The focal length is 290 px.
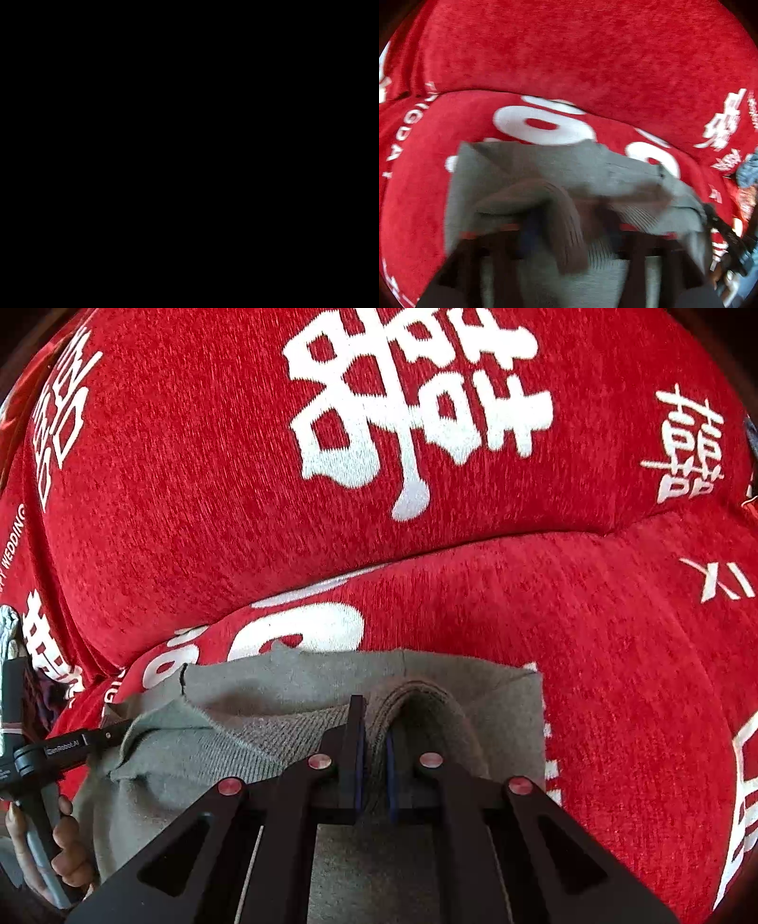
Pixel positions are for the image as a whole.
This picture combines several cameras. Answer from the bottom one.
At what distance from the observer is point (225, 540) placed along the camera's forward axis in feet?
0.673

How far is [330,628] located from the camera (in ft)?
0.716

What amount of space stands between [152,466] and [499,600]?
0.294 metres

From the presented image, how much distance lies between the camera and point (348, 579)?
0.808 feet

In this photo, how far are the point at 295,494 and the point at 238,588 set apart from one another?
0.113 meters

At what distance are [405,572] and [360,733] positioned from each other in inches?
6.49

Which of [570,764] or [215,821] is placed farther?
[570,764]

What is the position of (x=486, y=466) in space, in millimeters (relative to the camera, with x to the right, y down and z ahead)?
(79, -114, 167)

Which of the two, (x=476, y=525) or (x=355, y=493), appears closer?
(x=355, y=493)

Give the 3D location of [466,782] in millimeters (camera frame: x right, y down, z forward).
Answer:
(25, 39, 66)

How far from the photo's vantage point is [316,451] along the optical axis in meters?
0.162

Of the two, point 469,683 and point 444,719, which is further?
point 469,683

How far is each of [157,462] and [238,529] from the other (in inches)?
3.98

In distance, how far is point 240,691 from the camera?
208 millimetres

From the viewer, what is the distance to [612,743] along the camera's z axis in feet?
0.341

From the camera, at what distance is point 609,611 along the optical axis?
154mm

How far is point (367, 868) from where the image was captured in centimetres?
9.0
